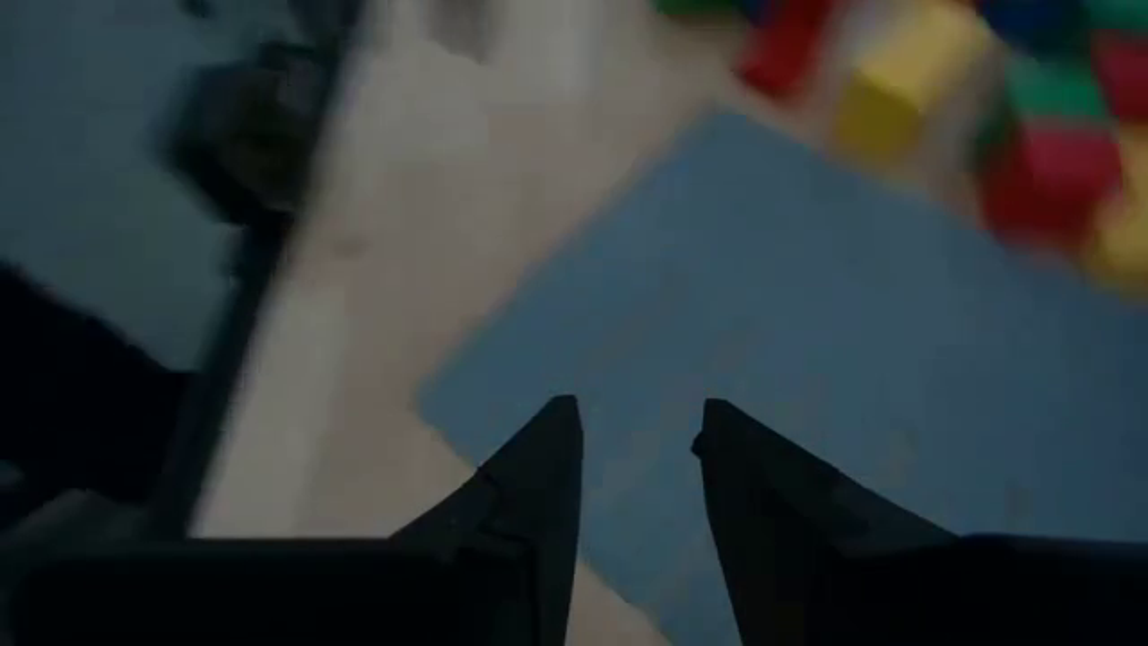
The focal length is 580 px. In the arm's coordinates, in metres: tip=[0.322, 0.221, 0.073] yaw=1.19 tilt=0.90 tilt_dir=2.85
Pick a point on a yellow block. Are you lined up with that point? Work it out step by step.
Yellow block: at (906, 74)
Going straight down, the gripper lands at: (641, 512)
Error right in the picture ≈ 0.112 m
Error up in the picture ≈ 0.161 m
Picture right, in the arm's axes = (cos(yaw), sin(yaw)) = (cos(1.19), sin(1.19)) = (0.372, 0.928)
Picture up, in the arm's axes = (-sin(yaw), cos(yaw)) = (-0.928, 0.372)
Move = error right × picture right + error up × picture up = 0.112 × (0.372, 0.928) + 0.161 × (-0.928, 0.372) = (-0.108, 0.164) m
Goal = tip + move = (0.322, 0.221) + (-0.108, 0.164) = (0.214, 0.385) m
Distance to move = √((-0.108)² + 0.164²) = 0.196 m
Lined up (within 0.02 m)? 0.196 ≥ 0.02, so no
